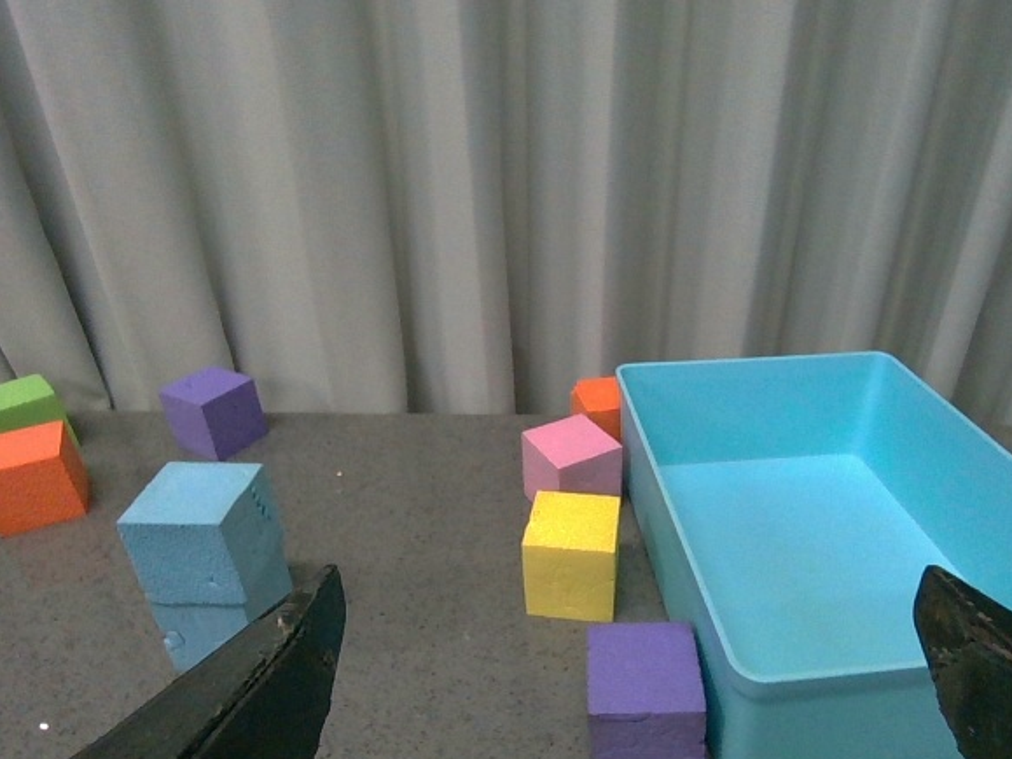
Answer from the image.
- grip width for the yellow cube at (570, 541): 58 millimeters
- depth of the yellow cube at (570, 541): 439 millimeters
